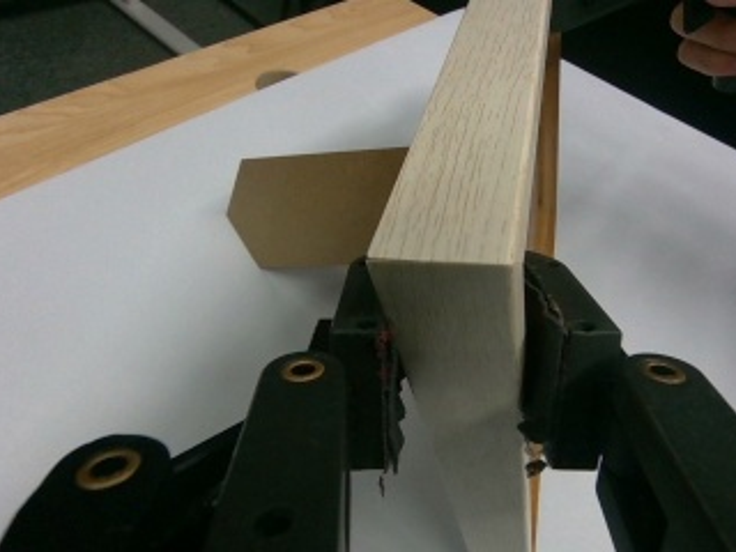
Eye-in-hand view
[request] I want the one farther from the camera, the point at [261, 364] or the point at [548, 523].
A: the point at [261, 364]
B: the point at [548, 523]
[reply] A
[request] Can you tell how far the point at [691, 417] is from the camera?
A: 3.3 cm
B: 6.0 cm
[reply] B
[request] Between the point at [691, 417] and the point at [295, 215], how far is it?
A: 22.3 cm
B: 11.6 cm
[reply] A
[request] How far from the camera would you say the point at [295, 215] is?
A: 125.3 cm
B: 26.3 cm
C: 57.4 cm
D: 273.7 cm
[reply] B
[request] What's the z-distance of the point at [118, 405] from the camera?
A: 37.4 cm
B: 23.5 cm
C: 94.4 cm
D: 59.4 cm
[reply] B
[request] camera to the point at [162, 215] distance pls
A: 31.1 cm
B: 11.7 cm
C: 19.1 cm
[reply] A
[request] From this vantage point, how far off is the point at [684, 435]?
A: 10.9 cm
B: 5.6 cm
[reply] B
